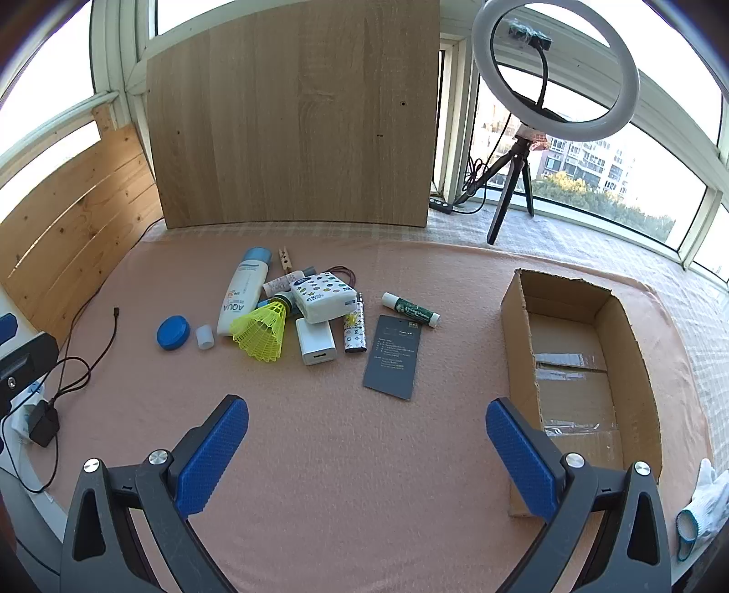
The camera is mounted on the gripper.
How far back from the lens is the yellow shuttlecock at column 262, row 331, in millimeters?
266 mm
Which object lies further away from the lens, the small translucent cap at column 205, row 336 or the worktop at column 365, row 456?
the small translucent cap
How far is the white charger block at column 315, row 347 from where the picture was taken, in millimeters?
275 mm
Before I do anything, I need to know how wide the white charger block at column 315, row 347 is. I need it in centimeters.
3.5 cm
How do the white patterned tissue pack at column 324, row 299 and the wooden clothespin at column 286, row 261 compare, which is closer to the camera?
the white patterned tissue pack
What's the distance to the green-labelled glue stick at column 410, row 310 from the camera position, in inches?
12.4 in
